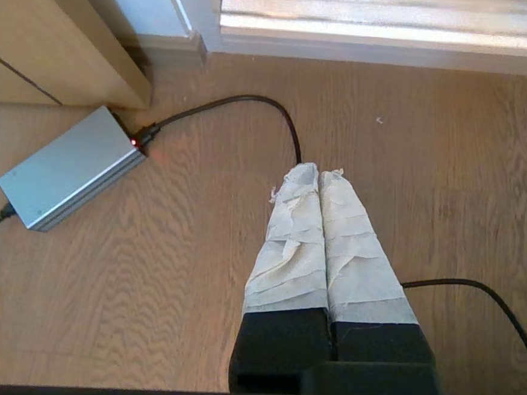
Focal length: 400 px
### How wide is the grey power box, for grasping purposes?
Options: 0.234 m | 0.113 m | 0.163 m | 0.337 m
0.113 m

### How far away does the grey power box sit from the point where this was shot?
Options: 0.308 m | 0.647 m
0.647 m

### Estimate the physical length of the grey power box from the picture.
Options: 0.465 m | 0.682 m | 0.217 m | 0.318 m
0.217 m

